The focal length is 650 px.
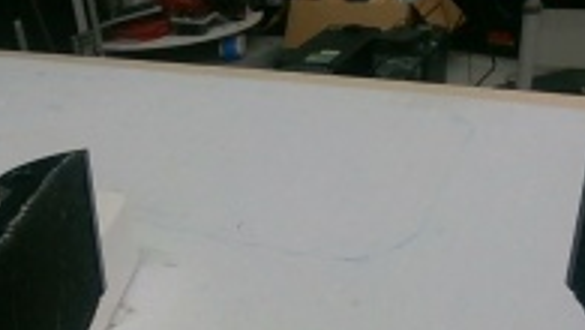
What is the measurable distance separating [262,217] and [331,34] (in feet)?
5.432

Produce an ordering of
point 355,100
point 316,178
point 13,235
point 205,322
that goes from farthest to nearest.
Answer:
point 355,100, point 316,178, point 205,322, point 13,235

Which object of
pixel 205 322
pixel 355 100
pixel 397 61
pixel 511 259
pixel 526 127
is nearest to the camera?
pixel 205 322

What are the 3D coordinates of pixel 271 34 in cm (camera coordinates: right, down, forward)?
(-10.5, -64.1, 330.4)

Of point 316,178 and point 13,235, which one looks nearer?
point 13,235

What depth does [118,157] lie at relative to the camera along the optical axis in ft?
1.195

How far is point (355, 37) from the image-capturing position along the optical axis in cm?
185.5

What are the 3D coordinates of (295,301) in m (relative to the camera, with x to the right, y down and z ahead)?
(0.001, 0.050, 0.235)

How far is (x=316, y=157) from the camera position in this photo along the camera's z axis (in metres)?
0.349

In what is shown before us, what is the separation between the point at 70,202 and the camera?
0.101m

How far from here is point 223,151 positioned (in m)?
0.364

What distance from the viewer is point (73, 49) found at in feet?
8.736

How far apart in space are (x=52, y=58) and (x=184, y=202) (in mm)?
321

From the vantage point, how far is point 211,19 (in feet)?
9.976

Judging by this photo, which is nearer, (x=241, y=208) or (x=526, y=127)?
(x=241, y=208)

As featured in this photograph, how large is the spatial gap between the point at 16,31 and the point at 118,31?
1.413 metres

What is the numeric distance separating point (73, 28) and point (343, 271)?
2.629 metres

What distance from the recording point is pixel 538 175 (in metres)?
0.317

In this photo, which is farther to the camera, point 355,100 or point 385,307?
point 355,100

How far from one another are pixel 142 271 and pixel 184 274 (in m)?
0.018

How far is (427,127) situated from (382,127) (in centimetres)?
2.6

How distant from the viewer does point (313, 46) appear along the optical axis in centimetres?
180.0

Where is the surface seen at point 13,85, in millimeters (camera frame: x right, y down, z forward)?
(-214, -61, 504)
